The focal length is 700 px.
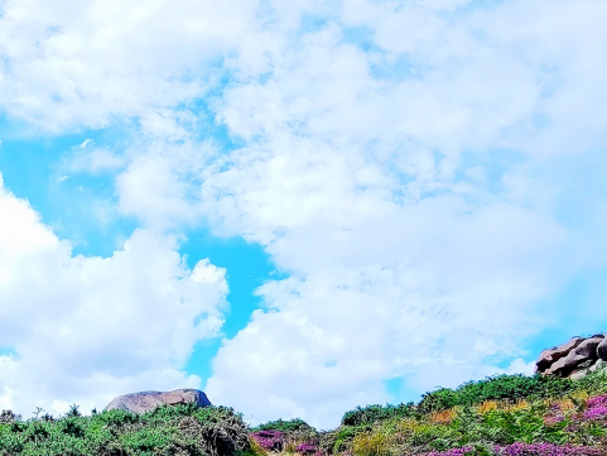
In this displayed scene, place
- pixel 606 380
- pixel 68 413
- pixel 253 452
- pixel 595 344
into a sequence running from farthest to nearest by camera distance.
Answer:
pixel 595 344 > pixel 606 380 > pixel 253 452 > pixel 68 413

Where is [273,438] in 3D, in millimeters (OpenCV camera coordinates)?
(-1233, 8386, 27893)

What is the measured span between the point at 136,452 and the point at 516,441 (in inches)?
235

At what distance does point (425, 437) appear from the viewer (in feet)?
42.8

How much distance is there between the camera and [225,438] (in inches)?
623

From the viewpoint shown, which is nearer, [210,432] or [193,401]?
[210,432]

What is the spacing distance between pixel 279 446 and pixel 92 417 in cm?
1212

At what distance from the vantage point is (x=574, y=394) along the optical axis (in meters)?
21.0

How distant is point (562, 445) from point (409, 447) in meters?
2.92

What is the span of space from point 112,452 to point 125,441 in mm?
2197

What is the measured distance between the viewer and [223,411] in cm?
2037

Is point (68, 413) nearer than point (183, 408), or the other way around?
point (68, 413)

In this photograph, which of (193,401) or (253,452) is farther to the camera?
(193,401)

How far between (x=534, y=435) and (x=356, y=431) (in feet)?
26.6

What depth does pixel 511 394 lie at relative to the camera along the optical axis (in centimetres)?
2509

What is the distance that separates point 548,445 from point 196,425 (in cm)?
783

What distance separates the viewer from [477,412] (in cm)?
1814

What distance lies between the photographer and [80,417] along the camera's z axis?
47.8 ft

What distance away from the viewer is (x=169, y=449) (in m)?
11.9

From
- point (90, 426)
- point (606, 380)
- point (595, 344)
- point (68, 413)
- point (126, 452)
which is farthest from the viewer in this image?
point (595, 344)

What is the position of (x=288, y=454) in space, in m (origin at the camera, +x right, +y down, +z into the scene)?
(-0.57, 8.18, 25.42)

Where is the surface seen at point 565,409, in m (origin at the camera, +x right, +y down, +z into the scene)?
(5.67, 3.94, 15.46)

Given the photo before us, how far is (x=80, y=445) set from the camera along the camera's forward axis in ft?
29.1
